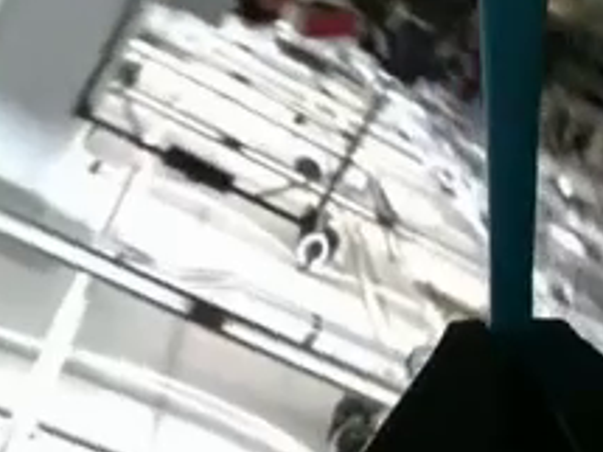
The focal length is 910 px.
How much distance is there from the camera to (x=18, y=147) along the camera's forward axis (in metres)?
3.574

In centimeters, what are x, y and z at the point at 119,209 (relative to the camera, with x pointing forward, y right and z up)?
(365.4, -68.3, 6.7)

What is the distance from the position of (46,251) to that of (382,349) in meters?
1.399

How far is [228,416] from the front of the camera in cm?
383.8

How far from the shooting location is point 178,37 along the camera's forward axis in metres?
3.542

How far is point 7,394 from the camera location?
12.176 ft

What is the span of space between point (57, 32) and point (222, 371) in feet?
4.772

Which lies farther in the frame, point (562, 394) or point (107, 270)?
point (107, 270)

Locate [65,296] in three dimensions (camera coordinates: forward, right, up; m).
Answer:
(3.705, -0.891, -0.269)

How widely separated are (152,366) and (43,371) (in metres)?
0.406

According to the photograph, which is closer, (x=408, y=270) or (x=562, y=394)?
(x=562, y=394)

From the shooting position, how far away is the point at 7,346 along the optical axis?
372.5 centimetres

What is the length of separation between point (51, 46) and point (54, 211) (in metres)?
0.626

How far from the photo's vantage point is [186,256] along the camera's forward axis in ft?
12.135

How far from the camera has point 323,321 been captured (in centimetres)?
381.9

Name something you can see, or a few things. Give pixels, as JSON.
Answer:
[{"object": "light blue handle", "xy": [514, 4]}]

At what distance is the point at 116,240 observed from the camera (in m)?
3.673
